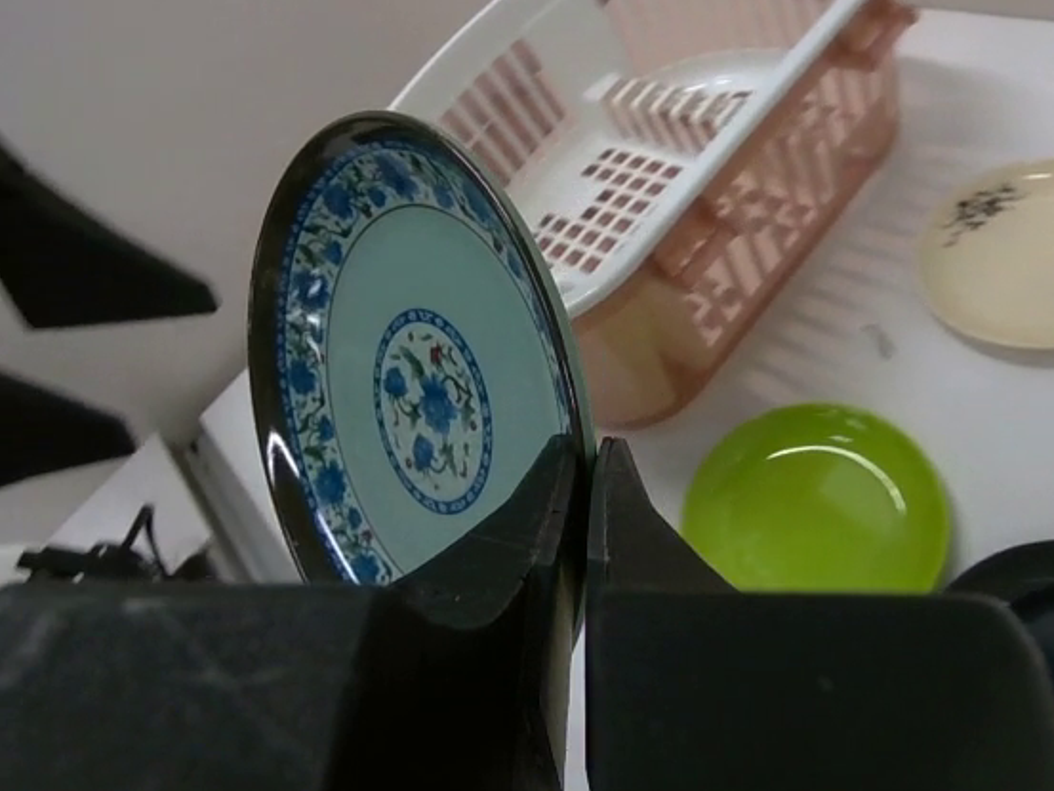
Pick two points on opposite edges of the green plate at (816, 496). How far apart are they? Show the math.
Physical span ≈ 14.7 cm
Edges: (687, 496), (946, 499)
Span in the image = √((946 − 687)² + (499 − 496)²) = 259 px
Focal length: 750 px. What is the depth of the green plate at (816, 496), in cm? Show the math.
Depth = focal length × physical span / span in the image = 750 × 14.7 / 259 = 42.6 cm
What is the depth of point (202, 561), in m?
0.62
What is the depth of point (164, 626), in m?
0.03
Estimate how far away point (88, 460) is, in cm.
22.5
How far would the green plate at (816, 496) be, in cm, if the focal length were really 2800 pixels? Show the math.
Depth = focal length × physical span / span in the image = 2800 × 14.7 / 259 = 158.9 cm
